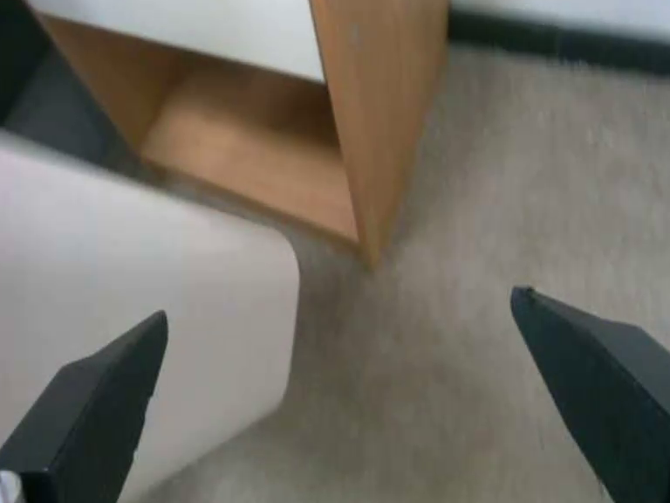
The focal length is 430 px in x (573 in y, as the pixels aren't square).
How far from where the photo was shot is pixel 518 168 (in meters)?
0.60

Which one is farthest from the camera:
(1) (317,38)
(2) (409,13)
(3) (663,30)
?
(3) (663,30)

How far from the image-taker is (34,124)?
2.048ft

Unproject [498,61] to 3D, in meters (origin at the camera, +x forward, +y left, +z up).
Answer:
(0.664, -0.245, 0.214)

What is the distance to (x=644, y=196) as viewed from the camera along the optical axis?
0.56 metres

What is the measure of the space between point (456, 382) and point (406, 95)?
0.27 meters

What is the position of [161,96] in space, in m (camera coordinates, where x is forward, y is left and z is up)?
(0.657, 0.272, 0.182)

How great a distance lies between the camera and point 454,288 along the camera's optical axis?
0.56 m

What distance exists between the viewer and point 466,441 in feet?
1.62

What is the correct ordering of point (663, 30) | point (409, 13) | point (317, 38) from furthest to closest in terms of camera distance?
point (663, 30)
point (409, 13)
point (317, 38)

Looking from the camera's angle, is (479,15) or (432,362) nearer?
(432,362)

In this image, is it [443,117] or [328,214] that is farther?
[443,117]

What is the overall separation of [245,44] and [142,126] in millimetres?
373

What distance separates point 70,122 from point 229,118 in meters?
0.29

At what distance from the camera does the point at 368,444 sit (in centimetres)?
51.0

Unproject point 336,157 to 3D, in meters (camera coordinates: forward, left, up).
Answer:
(0.569, -0.001, 0.093)

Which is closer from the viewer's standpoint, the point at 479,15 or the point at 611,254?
the point at 611,254

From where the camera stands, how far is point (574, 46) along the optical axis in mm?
625

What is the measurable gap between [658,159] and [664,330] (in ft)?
0.58

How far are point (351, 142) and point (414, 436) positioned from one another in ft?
0.90

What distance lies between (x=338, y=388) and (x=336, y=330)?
0.06 meters

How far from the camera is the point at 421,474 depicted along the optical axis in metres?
0.49

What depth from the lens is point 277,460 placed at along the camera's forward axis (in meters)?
0.52
